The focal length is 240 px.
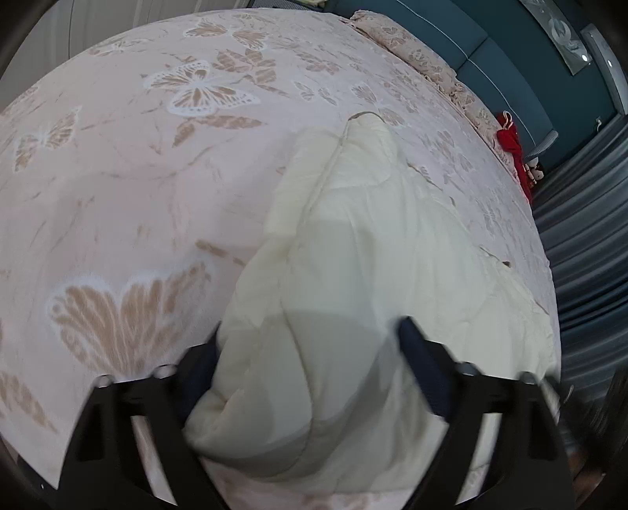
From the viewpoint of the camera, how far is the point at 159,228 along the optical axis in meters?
0.11

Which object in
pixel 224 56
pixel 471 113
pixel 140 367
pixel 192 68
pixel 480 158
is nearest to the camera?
pixel 140 367

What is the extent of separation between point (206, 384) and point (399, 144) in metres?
0.35

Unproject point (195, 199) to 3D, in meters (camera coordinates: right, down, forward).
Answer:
(-0.072, -0.034, 0.132)

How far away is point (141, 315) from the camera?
0.09 meters

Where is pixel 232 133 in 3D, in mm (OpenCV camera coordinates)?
(-64, -96, 168)

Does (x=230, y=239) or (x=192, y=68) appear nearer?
(x=230, y=239)

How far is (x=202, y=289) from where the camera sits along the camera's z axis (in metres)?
0.12

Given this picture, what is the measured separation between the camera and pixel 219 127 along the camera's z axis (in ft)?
0.54

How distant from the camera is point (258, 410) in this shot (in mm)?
77

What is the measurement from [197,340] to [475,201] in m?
0.50

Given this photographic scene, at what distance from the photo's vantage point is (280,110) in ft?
0.69

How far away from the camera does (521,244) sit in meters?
0.53

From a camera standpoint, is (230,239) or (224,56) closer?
(230,239)

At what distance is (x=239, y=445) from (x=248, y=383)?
0.092 feet

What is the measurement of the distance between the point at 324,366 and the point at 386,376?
4.4 centimetres

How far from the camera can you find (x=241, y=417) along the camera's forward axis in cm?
7.4

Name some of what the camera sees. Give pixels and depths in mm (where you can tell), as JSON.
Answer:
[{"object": "cream quilted blanket", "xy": [353, 274]}, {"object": "bed cover", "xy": [156, 156], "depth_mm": 127}, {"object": "teal headboard", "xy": [510, 79]}]
